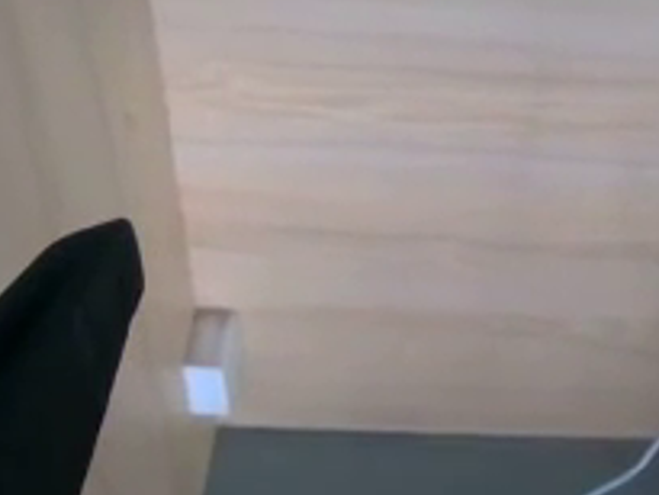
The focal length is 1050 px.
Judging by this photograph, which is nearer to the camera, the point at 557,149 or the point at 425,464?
the point at 557,149

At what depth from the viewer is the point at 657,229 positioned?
103.1 centimetres

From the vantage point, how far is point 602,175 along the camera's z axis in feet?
3.25

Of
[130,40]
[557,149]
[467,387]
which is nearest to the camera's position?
[130,40]

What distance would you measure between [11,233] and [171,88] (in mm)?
350

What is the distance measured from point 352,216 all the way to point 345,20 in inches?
8.47

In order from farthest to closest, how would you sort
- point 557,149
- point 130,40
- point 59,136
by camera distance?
1. point 557,149
2. point 130,40
3. point 59,136

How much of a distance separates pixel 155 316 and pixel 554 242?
39.1 cm

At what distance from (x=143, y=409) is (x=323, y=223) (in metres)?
0.25

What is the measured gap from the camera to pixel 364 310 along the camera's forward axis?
1.14m

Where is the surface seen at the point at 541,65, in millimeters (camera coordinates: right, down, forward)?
(186, -156, 918)

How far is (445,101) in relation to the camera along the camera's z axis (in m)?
0.95

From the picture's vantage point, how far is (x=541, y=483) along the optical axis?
121.5cm

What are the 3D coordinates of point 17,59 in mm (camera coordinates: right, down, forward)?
(-170, -103, 630)

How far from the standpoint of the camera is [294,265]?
43.20 inches

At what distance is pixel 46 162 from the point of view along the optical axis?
26.87 inches

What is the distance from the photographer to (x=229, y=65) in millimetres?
940

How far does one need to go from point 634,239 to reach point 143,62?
49.8 cm

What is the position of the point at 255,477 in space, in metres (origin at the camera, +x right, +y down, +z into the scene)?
(-0.081, 0.269, 1.244)

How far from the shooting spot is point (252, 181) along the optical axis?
1.03 metres

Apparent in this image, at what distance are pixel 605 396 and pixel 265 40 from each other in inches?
23.23

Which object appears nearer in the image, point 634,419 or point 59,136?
point 59,136
